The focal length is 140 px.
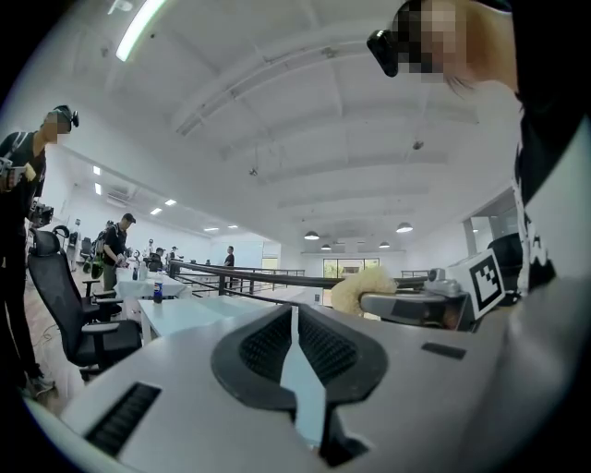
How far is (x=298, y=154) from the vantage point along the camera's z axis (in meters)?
3.22

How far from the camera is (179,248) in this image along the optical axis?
512.6cm

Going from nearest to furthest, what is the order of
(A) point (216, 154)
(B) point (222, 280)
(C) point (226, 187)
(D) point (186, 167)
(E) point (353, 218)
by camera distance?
(B) point (222, 280), (D) point (186, 167), (A) point (216, 154), (C) point (226, 187), (E) point (353, 218)

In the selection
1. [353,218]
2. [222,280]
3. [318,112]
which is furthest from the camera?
[353,218]

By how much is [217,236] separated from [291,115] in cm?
587.9

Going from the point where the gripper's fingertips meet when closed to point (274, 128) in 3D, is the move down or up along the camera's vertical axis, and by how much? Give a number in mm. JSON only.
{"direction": "up", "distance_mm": 2261}

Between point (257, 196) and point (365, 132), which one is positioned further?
point (257, 196)

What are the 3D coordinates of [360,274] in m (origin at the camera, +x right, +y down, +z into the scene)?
(0.093, 0.054, 0.183)

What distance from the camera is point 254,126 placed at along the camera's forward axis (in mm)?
2300

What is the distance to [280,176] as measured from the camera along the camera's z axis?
159.17 inches

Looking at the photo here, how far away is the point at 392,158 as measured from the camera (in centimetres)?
288.3

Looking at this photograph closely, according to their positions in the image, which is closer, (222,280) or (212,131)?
(222,280)

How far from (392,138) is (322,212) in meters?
3.89

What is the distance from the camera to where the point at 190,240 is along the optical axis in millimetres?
5508

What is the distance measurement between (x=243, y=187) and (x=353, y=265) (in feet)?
19.03

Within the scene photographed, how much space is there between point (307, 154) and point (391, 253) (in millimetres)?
5998

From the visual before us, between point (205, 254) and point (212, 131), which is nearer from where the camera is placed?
point (212, 131)

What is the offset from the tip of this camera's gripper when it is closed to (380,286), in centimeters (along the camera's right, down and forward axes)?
(11.0, 1.5, 5.7)

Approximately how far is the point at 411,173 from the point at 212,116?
5028mm

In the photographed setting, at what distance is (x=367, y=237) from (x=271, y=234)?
475.4 centimetres

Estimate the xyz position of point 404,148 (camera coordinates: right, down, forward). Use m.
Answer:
(2.612, -2.095, 2.469)

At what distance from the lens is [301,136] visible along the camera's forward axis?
2.46 m

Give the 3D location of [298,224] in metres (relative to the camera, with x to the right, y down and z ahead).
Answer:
(0.223, -0.640, 6.979)

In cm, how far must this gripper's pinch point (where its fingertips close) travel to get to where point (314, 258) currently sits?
697.9

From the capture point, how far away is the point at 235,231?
19.508ft

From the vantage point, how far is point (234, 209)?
375.3 cm

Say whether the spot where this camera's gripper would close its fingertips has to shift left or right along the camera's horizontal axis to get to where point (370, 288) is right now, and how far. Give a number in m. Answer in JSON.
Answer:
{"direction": "right", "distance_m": 0.096}
